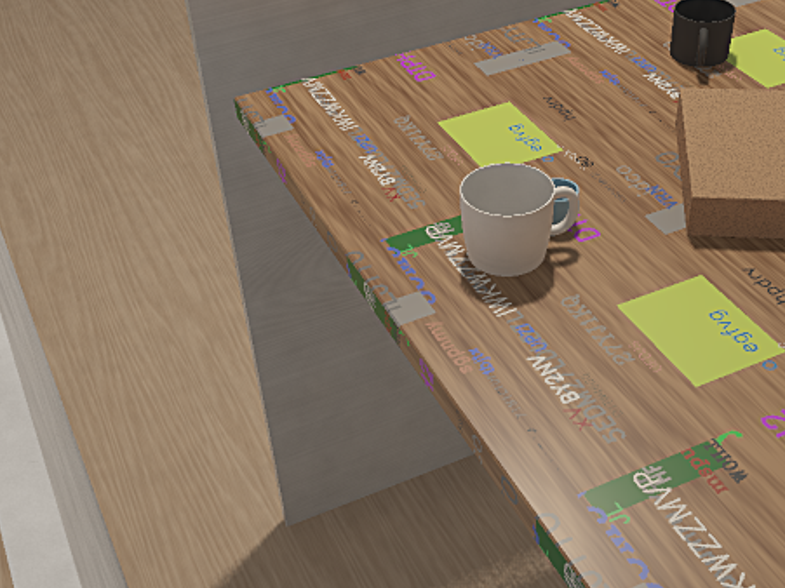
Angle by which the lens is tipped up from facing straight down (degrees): 51°
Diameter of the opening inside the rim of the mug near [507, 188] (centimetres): 8.5 cm
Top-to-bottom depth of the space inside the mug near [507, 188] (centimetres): 7.2 cm
